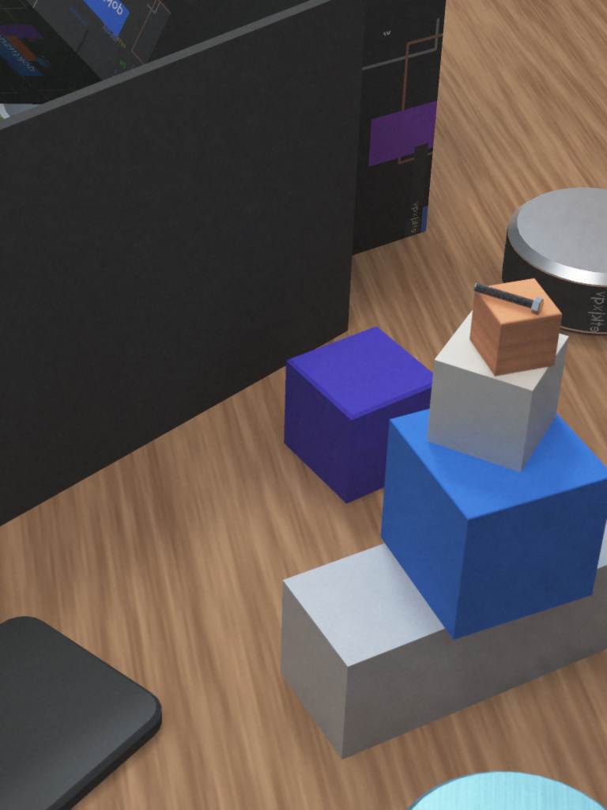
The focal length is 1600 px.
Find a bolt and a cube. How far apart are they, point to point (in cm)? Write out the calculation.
Bolt: at (511, 297), depth ≈ 49.4 cm
Cube: at (515, 330), depth ≈ 49.1 cm
Difference across the image ≈ 1.0 cm
Depth difference = 49.4 - 49.1 = 0.3 cm
Straight-line distance = sqrt(difference across the image^2 + depth difference^2) = sqrt(1.0^2 + 0.3^2) = 1.0 cm
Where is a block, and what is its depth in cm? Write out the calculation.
Pixel: (351, 407)
Edges: (303, 461), (399, 346)
Size in pixels = sqrt((399 - 303)^2 + (461 - 346)^2) = 150 px
Physical size ≈ 6.3 cm
Depth = focal length * physical size / size in pixels = 1600 * 6.3 / 150 = 67.2 cm
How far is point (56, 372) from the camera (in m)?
0.619
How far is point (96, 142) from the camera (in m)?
0.578
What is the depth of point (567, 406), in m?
0.709
